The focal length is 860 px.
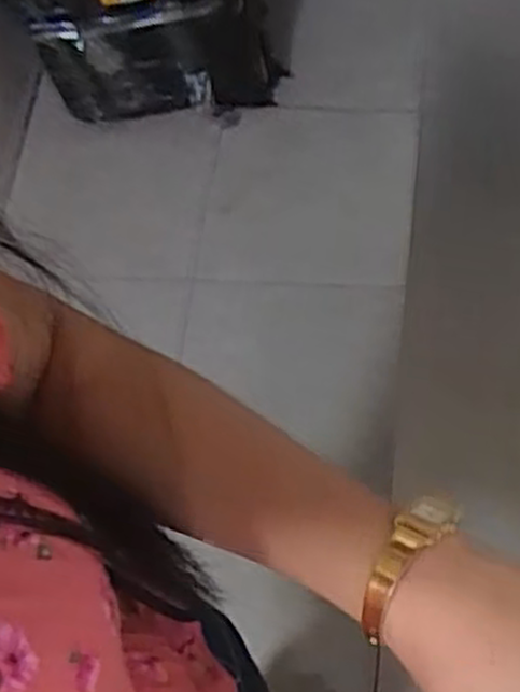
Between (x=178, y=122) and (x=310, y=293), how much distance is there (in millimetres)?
438

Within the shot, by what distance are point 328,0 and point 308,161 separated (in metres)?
0.35

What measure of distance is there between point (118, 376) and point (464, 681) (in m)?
0.19

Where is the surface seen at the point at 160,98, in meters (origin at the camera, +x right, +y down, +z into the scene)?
(-0.170, -0.437, 1.736)

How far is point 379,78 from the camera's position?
5.737 feet

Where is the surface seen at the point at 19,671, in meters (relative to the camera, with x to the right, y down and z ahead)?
(-0.062, 0.084, 0.218)

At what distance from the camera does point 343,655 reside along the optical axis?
1253 millimetres

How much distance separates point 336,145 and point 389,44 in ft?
0.71

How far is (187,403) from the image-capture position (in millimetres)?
368

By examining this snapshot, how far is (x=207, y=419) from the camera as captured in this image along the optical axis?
0.37 meters

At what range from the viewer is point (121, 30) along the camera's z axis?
5.308ft

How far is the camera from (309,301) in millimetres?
1593

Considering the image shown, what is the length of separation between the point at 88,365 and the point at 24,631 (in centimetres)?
16.1

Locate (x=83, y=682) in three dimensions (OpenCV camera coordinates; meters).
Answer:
(-0.050, 0.095, 0.235)

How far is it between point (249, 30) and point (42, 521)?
62.09 inches

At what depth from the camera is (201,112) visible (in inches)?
69.18

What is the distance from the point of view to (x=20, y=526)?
23.8 centimetres

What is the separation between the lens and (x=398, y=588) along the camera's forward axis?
29.5 centimetres
